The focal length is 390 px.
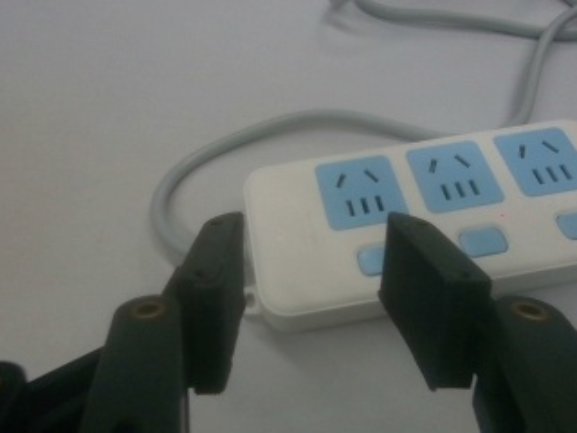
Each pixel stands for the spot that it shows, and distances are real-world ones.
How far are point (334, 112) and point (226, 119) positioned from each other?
0.06 meters

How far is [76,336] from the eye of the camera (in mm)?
173

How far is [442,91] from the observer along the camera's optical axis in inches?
9.38

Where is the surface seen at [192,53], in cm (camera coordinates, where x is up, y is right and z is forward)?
(11.0, -6.5, 26.3)

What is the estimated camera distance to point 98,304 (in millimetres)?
180

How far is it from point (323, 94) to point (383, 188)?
95 mm

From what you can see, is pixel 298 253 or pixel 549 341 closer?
pixel 549 341

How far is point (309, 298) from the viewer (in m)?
0.15

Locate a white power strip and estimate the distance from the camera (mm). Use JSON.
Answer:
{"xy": [529, 211], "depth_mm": 164}

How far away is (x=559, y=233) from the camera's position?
0.16m

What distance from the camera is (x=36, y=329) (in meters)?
0.17

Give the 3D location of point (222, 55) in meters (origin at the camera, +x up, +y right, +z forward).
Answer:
(0.108, -0.044, 0.260)

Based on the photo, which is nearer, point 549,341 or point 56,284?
point 549,341

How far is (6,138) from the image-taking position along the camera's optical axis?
0.23m

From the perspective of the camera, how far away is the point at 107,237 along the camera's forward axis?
197mm

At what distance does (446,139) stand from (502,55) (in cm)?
11.5

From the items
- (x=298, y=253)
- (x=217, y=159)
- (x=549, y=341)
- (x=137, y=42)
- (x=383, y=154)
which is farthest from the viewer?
(x=137, y=42)

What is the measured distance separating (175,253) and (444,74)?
193 mm
